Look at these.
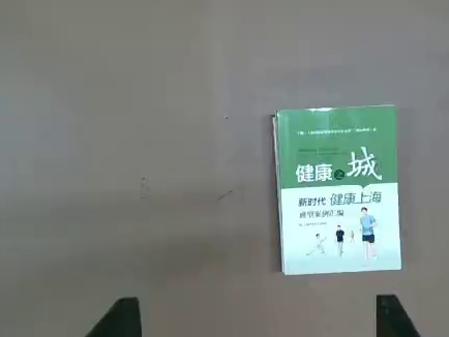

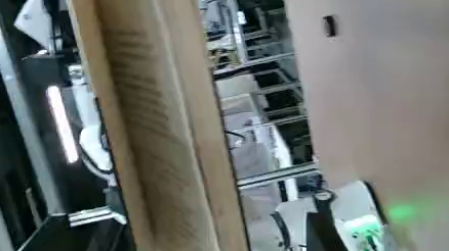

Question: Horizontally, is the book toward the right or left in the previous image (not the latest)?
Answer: Right

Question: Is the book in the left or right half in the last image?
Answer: Left

